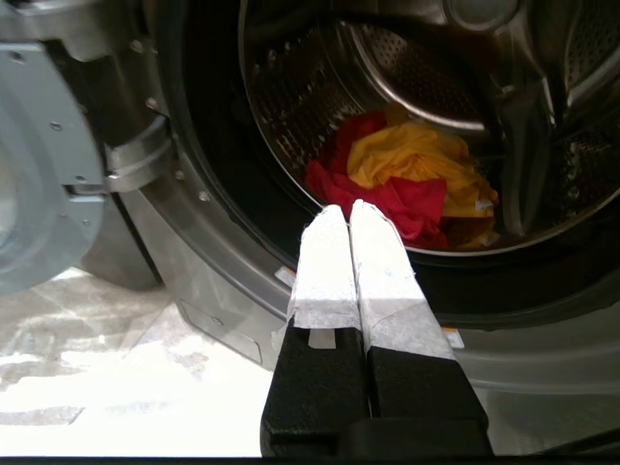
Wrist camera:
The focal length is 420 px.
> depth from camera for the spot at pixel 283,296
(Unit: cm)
55.3 centimetres.
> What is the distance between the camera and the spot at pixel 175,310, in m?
0.855 metres.
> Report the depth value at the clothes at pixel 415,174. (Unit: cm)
57.2 centimetres.
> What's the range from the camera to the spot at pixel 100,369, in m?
0.779 metres.
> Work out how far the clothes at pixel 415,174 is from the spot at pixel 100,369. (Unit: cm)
67.0 centimetres.
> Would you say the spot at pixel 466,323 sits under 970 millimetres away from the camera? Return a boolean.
True
